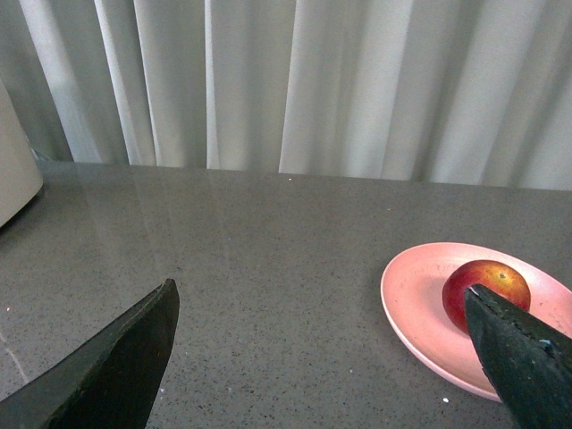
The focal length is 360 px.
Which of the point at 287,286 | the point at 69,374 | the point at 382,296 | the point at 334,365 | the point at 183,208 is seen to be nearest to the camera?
the point at 69,374

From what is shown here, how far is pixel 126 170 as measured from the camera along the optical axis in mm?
762

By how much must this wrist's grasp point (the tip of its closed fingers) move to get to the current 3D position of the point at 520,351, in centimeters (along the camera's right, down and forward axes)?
(4.3, 0.8, -2.3)

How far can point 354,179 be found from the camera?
0.728 meters

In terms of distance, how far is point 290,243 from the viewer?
1.732ft

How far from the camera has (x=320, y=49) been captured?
598 millimetres

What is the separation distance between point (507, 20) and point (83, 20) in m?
0.707

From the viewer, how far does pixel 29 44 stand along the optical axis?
0.673 meters

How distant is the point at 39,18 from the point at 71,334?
55.3cm

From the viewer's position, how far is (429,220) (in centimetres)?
58.6

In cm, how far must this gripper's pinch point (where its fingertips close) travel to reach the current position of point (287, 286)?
35.3

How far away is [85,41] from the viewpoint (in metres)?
0.646

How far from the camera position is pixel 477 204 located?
2.087 ft

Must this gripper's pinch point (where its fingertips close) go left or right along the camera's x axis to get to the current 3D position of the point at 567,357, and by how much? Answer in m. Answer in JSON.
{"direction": "right", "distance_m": 0.047}

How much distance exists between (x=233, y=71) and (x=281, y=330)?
0.455 m

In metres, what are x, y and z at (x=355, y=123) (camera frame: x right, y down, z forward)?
(0.133, -0.182, 0.678)

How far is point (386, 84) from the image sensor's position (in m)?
0.617

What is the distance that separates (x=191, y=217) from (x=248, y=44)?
31.1 centimetres

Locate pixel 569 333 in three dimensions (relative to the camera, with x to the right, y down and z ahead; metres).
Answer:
(0.303, 0.122, 0.376)

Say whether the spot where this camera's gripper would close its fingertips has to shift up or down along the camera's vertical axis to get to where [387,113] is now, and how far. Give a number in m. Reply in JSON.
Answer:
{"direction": "up", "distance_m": 0.214}

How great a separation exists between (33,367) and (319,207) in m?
0.444

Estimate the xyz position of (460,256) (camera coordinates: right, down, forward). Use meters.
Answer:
(0.237, 0.049, 0.479)

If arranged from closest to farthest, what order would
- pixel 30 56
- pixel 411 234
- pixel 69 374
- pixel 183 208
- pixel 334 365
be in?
pixel 69 374
pixel 334 365
pixel 411 234
pixel 183 208
pixel 30 56

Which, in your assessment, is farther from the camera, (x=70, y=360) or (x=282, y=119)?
(x=282, y=119)

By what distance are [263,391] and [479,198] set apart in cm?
53.7

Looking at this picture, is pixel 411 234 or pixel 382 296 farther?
pixel 411 234

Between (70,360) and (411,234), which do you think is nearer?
(70,360)
